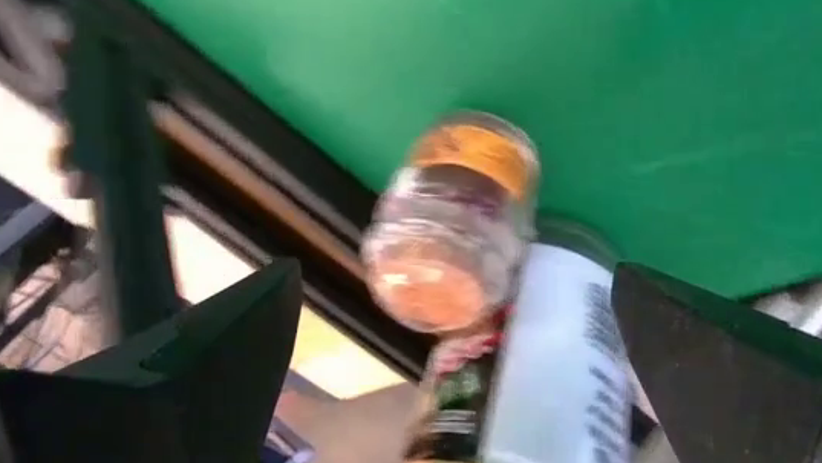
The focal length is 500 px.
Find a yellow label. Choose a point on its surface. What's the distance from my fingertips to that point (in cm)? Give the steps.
Where the fingertips would meet: pixel (445, 283), depth ≈ 11.0 cm
Yellow label: pixel (467, 146), depth ≈ 14.1 cm
Forward = object depth − fingertip depth = 14.1 − 11.0 = 3.1 cm
Right of the fingertips ≈ 0.9 cm
Down from the fingertips ≈ -3.3 cm
Total distance = √(forward² + right² + down²) = √(3.1² + 0.9² + (-3.3)²) = 4.6 cm
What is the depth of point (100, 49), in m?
0.16
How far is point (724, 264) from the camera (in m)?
0.17
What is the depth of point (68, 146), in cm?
15.1
